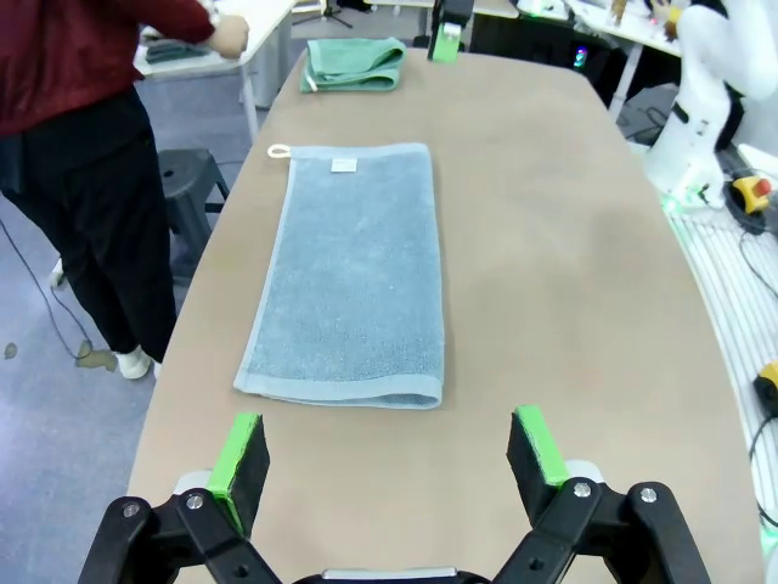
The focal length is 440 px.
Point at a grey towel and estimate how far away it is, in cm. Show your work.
Location: (353, 274)
Opposite edges: (267, 270), (442, 277)
Size in the image = sqrt((442 - 267)^2 + (277 - 270)^2) = 175 px
Physical size: about 18.1 cm
Depth = focal length * physical size / size in the image = 440 * 18.1 / 175 = 45.5 cm
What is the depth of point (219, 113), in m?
2.27
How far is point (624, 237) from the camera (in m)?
0.50
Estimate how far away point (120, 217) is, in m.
0.68
